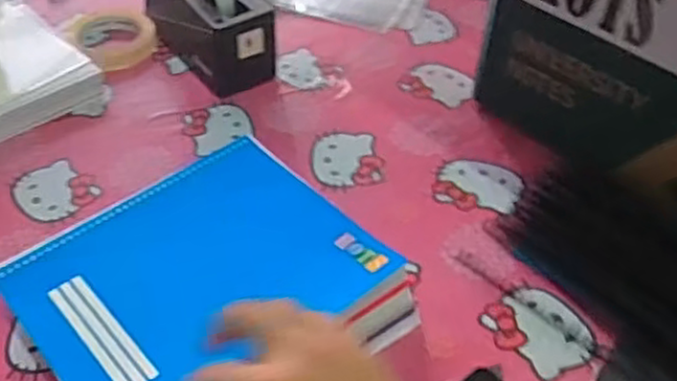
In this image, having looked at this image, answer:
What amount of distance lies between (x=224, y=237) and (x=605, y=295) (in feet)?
1.020

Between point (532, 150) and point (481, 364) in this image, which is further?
point (532, 150)

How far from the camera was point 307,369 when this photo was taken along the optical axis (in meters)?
0.339

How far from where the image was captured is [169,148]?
2.445 ft

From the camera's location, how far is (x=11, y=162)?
72.2 centimetres

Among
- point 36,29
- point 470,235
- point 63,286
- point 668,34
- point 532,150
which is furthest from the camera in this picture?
point 36,29

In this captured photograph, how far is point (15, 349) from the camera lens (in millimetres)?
567

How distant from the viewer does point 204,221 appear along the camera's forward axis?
60.2 centimetres

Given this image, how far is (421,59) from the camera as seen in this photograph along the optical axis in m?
0.889

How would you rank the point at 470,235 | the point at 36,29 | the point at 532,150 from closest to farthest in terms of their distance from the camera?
the point at 470,235 < the point at 532,150 < the point at 36,29

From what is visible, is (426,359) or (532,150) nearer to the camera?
(426,359)

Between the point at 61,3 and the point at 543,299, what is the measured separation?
72.6cm

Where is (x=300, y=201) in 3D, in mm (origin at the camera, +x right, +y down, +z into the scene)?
(-33, 9, 615)

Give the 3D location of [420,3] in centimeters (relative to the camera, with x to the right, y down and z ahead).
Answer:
(10.9, -25.0, 97.5)

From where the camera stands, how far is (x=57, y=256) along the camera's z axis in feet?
1.825

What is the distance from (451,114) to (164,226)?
0.360 m

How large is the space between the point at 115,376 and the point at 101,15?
547mm

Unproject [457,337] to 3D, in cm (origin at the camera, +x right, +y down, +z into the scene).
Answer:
(9.3, 11.6, 59.6)

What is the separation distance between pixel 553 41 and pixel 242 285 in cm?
37.1

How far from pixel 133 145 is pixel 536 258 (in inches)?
16.20

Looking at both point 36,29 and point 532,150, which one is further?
point 36,29

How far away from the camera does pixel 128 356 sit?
0.501m

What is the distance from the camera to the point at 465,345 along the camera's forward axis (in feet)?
1.939
